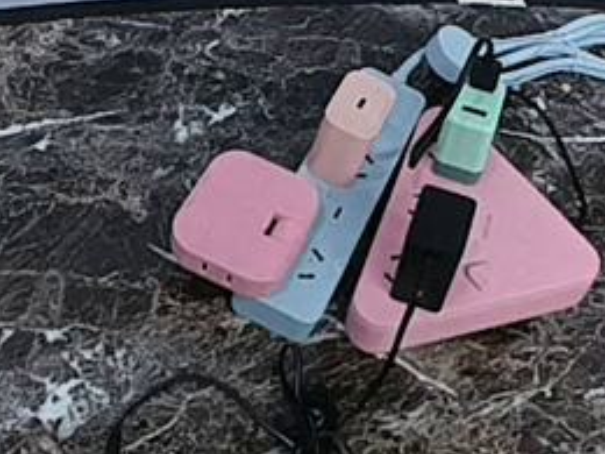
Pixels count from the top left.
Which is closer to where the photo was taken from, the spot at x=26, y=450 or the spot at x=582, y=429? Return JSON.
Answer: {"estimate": "spot at x=26, y=450"}
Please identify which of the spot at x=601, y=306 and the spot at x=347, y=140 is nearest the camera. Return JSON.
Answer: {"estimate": "spot at x=347, y=140"}
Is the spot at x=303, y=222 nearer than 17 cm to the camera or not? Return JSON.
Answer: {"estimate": false}
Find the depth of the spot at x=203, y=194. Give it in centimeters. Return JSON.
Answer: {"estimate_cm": 37.1}
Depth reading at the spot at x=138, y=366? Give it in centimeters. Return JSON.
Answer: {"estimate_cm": 36.3}
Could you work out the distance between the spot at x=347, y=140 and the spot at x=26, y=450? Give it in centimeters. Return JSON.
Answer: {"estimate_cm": 20.7}
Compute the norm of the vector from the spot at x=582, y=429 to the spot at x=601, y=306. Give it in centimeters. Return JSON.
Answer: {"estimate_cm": 8.3}
